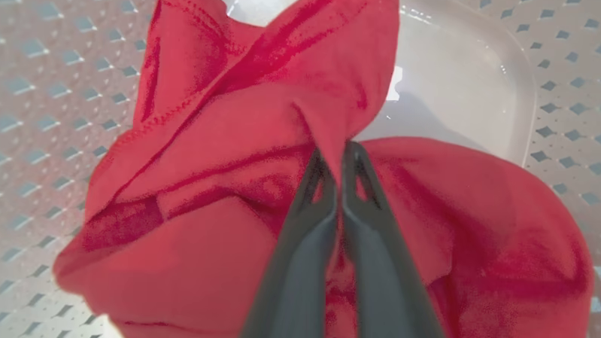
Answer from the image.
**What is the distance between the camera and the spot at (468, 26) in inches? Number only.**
6.7

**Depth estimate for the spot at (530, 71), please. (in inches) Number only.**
6.3

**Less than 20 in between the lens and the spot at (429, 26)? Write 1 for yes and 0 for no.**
1

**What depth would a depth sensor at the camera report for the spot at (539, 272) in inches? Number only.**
4.9

